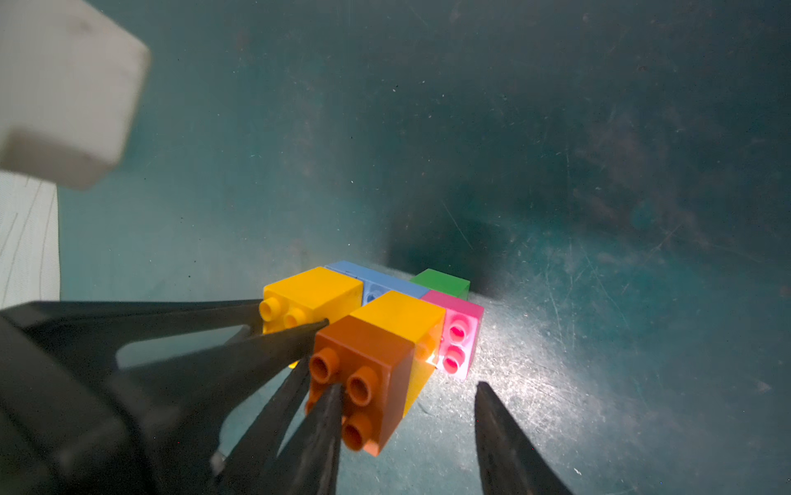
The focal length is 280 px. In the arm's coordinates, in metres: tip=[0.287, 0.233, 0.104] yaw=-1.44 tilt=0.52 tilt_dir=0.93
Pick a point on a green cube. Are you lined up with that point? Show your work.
Green cube: at (449, 282)
Where the gripper would land: (401, 402)
Gap right in the image ≈ -0.001 m
Gap up in the image ≈ 0.022 m
Image right, in the arm's axes = (cos(yaw), sin(yaw)) = (cos(-1.44), sin(-1.44)) = (0.130, -0.991)
Image up, in the arm's axes = (-sin(yaw), cos(yaw)) = (0.991, 0.130)
Move = gap right × image right + gap up × image up = -0.001 × (0.130, -0.991) + 0.022 × (0.991, 0.130) = (0.022, 0.004) m
Target = tip + move = (0.287, 0.233) + (0.022, 0.004) = (0.309, 0.237) m
Distance to move = √(0.022² + 0.004²) = 0.022 m
Lined up (within 0.02 m)? 0.022 ≥ 0.02, so no
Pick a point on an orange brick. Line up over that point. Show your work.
Orange brick: at (363, 358)
Where the gripper would land: (401, 402)
Gap right in the image ≈ -0.006 m
Gap up in the image ≈ 0.020 m
Image right, in the arm's axes = (cos(yaw), sin(yaw)) = (cos(-1.44), sin(-1.44)) = (0.130, -0.991)
Image up, in the arm's axes = (-sin(yaw), cos(yaw)) = (0.991, 0.130)
Move = gap right × image right + gap up × image up = -0.006 × (0.130, -0.991) + 0.020 × (0.991, 0.130) = (0.019, 0.009) m
Target = tip + move = (0.287, 0.233) + (0.019, 0.009) = (0.306, 0.242) m
Distance to move = √(0.019² + 0.009²) = 0.021 m
Lined up to begin with (within 0.02 m)? 0.021 ≥ 0.02, so no
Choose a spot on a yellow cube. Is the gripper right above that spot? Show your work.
Yellow cube: at (317, 294)
Where the gripper would land: (401, 402)
Gap right in the image ≈ -0.047 m
Gap up in the image ≈ 0.026 m
Image right, in the arm's axes = (cos(yaw), sin(yaw)) = (cos(-1.44), sin(-1.44)) = (0.130, -0.991)
Image up, in the arm's axes = (-sin(yaw), cos(yaw)) = (0.991, 0.130)
Move = gap right × image right + gap up × image up = -0.047 × (0.130, -0.991) + 0.026 × (0.991, 0.130) = (0.020, 0.050) m
Target = tip + move = (0.287, 0.233) + (0.020, 0.050) = (0.307, 0.283) m
Distance to move = √(0.020² + 0.050²) = 0.054 m
Lined up (within 0.02 m)? 0.054 ≥ 0.02, so no
